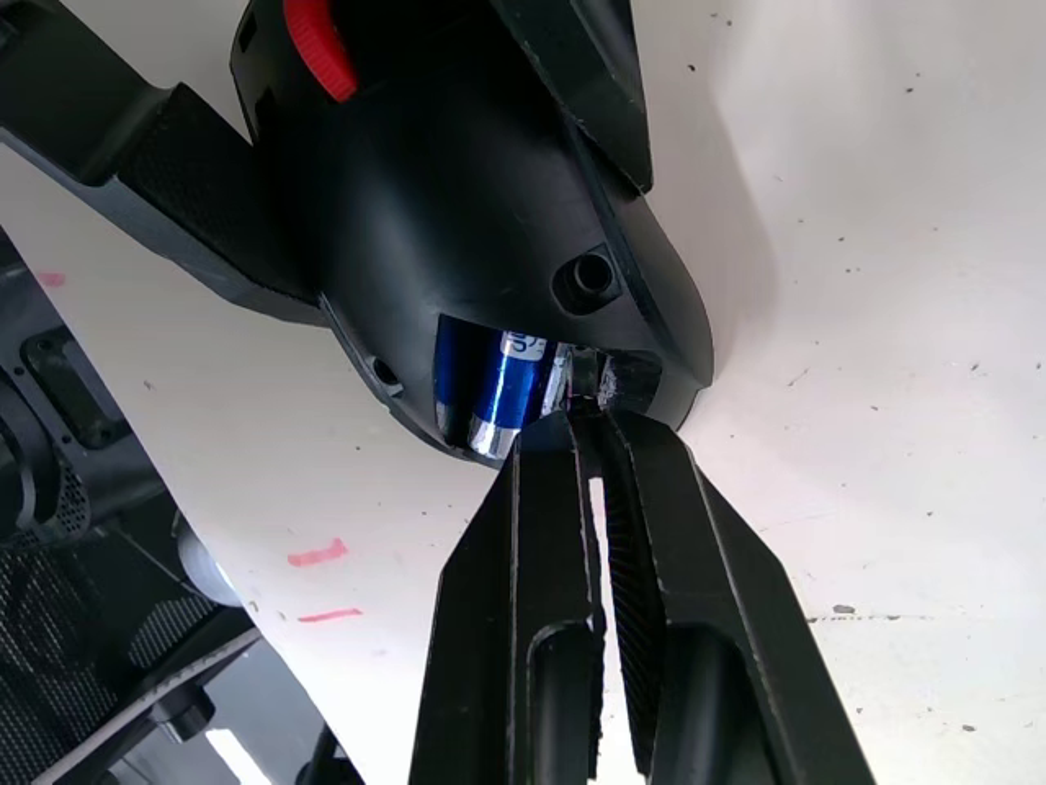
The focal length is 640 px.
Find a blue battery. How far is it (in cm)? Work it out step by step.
Location: (510, 393)
Opposite edges: (481, 388), (539, 404)
Size in pixels = sqrt((539 - 481)^2 + (404 - 388)^2) = 60 px
Physical size: about 1.1 cm
Depth = focal length * physical size / size in pixels = 640 * 1.1 / 60 = 11.7 cm
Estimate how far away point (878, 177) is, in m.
0.100
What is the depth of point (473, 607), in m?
0.063
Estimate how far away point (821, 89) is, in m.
0.097
